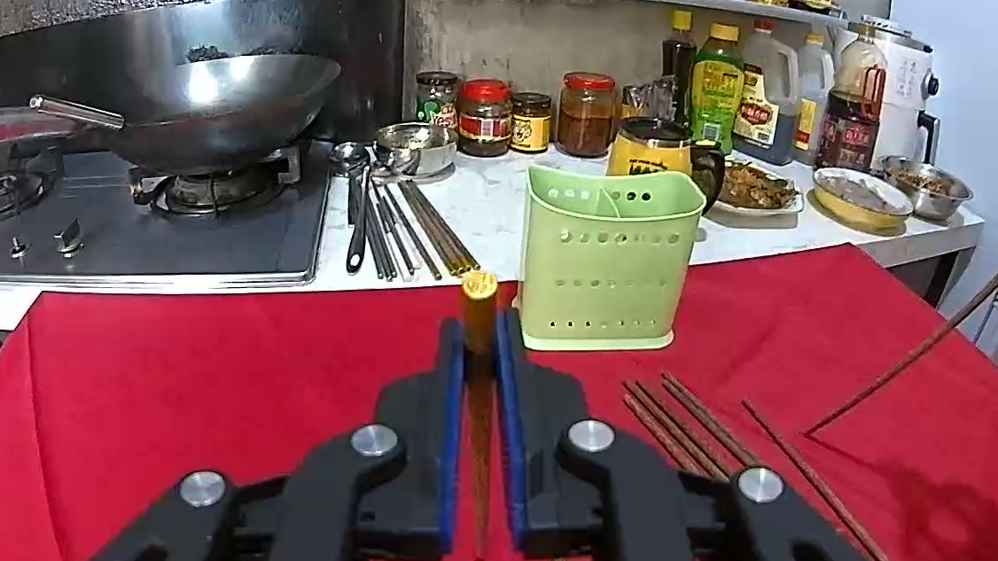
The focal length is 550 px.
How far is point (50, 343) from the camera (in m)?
0.381
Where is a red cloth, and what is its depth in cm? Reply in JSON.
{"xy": [102, 400], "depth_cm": 33.6}
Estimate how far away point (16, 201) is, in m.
0.591
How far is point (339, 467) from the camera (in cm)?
6.8
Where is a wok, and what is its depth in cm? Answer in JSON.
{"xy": [156, 131], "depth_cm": 48.7}
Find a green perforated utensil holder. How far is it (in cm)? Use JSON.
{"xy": [604, 243], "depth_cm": 40.1}
